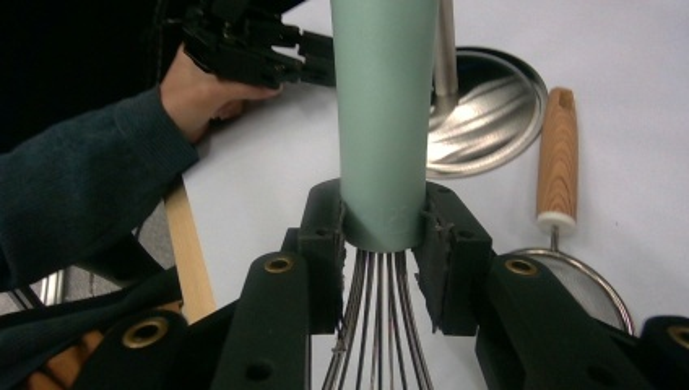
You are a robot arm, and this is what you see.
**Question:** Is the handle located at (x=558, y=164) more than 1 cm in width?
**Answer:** Yes.

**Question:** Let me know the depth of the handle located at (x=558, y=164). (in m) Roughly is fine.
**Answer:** 0.21

